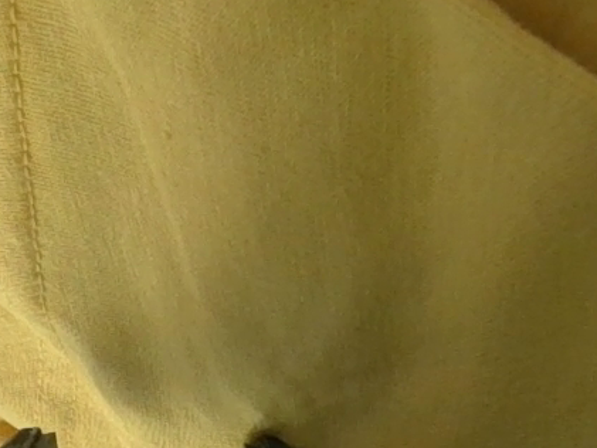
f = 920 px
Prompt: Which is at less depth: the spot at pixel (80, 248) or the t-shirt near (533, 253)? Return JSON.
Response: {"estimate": "t-shirt near (533, 253)"}

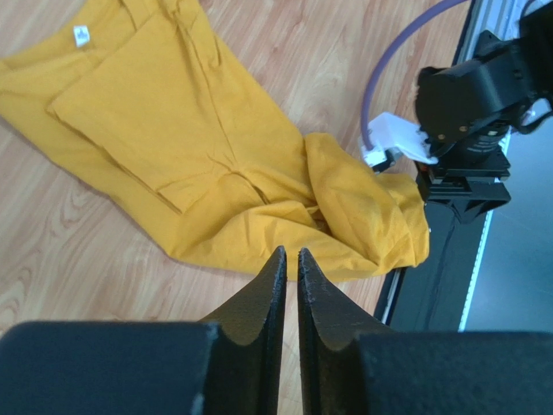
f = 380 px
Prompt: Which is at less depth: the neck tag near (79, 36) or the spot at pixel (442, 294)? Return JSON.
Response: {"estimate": "neck tag near (79, 36)"}

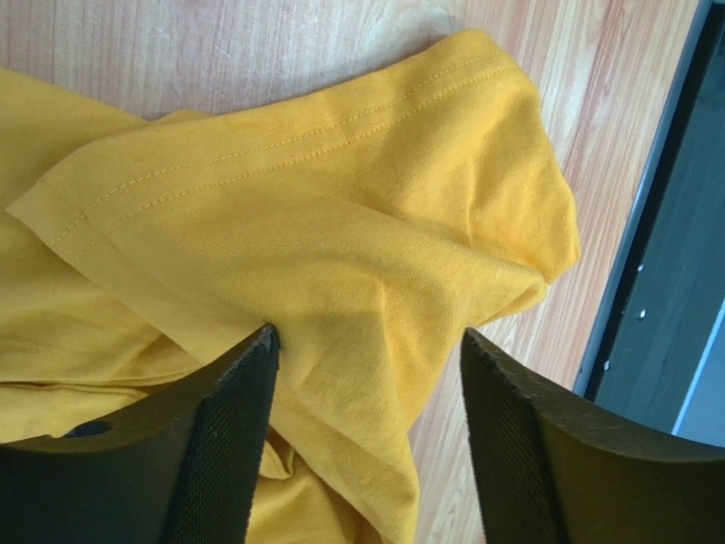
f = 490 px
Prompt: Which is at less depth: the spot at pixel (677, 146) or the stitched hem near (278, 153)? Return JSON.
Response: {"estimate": "stitched hem near (278, 153)"}

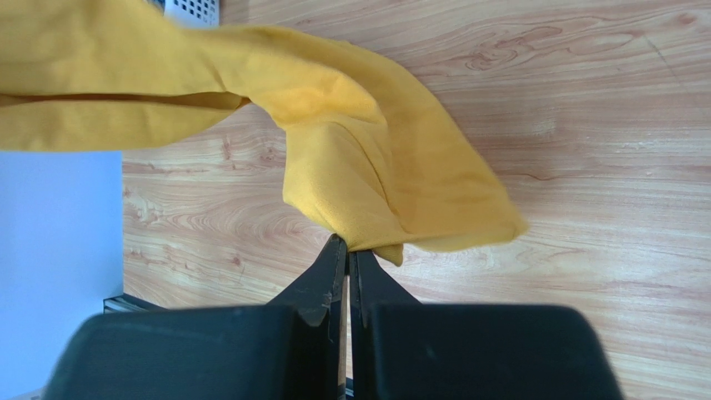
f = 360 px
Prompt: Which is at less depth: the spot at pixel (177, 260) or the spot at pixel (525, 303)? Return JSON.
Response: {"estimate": "spot at pixel (525, 303)"}

